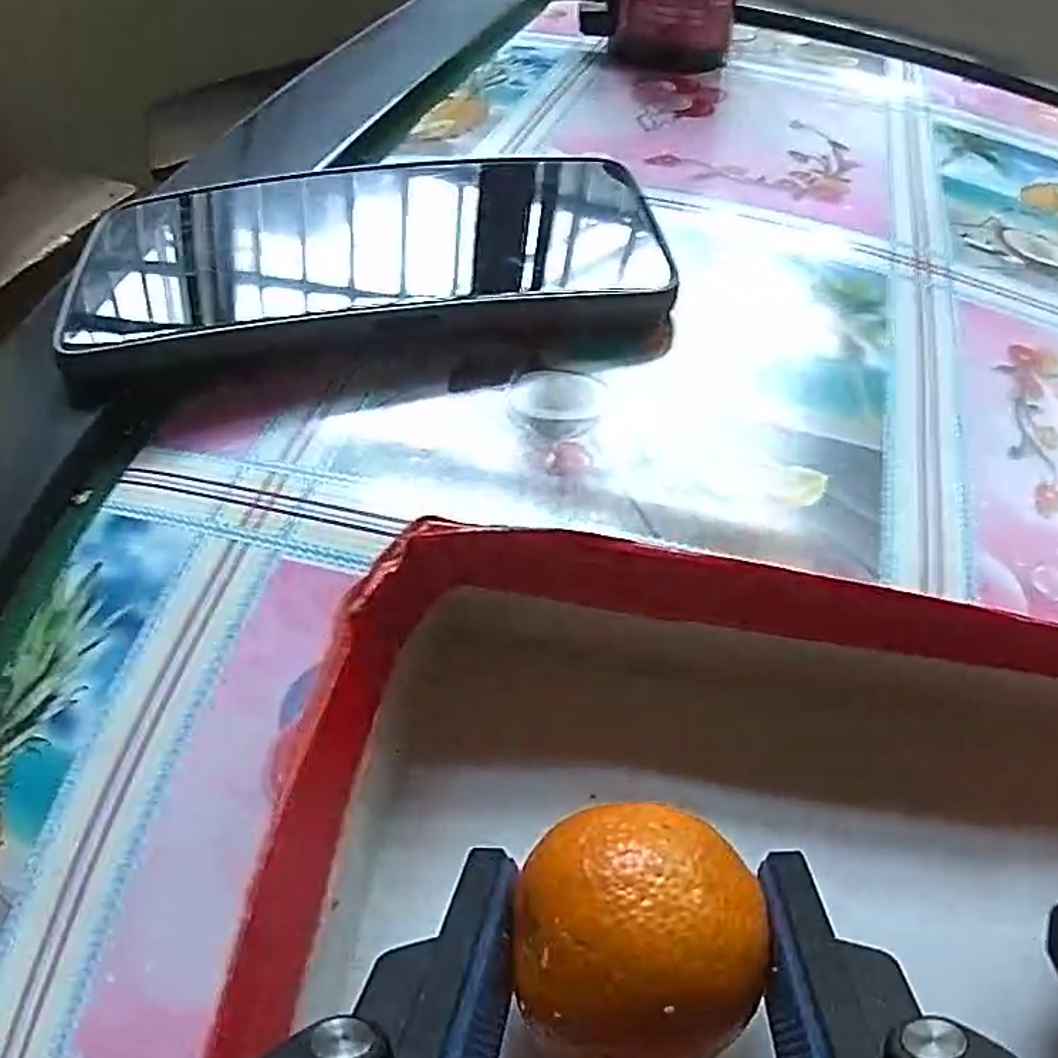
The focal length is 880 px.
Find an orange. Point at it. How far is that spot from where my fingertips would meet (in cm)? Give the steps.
Where the fingertips would meet: at (635, 877), depth: about 13.1 cm
Orange: at (642, 940), depth: about 9.7 cm
Forward = object depth - fingertip depth = 9.7 - 13.1 = -3.4 cm
Right of the fingertips: about 0.1 cm
Down from the fingertips: about -0.1 cm
Straight-line distance = sqrt(forward^2 + right^2 + down^2) = sqrt((-3.4)^2 + 0.1^2 + (-0.1)^2) = 3.4 cm
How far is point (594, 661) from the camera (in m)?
0.152
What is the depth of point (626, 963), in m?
0.096
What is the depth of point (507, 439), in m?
0.192
